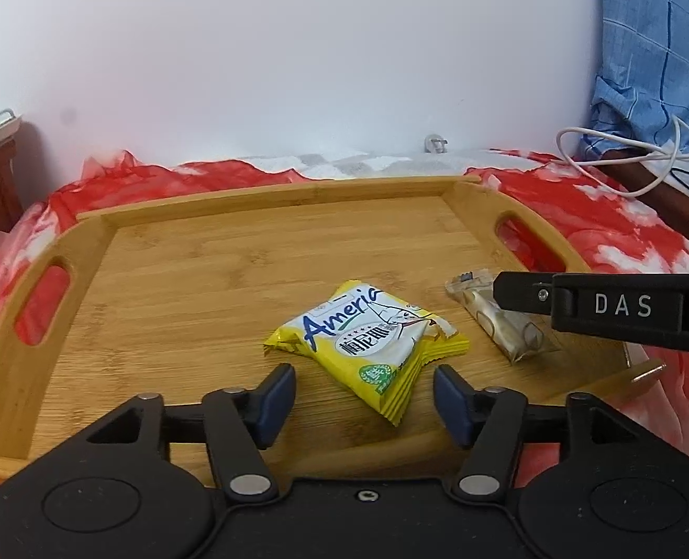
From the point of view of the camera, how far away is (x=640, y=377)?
15.6 cm

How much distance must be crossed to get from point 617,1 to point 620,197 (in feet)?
1.161

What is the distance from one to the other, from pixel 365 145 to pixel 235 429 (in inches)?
21.71

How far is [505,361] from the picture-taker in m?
0.192

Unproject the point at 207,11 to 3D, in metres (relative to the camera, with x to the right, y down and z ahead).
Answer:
(-0.190, -0.358, 0.410)

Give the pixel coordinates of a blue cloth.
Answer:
[674, 53]

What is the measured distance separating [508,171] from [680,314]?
1.442 feet

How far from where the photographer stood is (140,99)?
1.507 feet

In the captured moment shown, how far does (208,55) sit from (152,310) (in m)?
0.399

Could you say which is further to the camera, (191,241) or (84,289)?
(191,241)

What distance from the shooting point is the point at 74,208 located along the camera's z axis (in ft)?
1.236

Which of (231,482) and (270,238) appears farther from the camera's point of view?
(270,238)

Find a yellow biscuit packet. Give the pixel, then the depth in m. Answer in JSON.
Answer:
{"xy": [370, 345], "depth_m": 0.177}

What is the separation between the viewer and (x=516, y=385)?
0.587 feet

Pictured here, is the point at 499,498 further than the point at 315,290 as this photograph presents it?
No

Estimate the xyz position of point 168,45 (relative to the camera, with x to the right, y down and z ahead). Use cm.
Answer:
(-24.6, -31.8, 42.5)

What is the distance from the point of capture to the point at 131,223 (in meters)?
0.310

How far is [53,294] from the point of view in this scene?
0.722ft

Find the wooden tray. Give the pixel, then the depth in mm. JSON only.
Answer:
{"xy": [187, 262], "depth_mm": 268}

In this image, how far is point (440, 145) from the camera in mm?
582

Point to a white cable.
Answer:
[632, 157]
